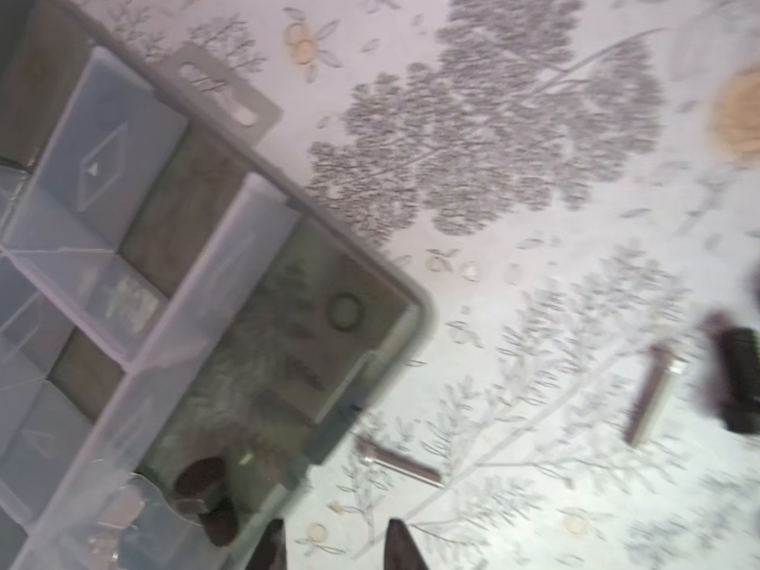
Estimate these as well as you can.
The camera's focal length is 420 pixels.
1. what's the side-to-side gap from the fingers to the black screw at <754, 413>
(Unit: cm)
13.7 centimetres right, approximately.
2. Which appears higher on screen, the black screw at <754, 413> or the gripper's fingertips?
In the picture, the black screw at <754, 413> appears higher than the gripper's fingertips.
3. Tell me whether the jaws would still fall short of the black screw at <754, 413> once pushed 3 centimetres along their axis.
yes
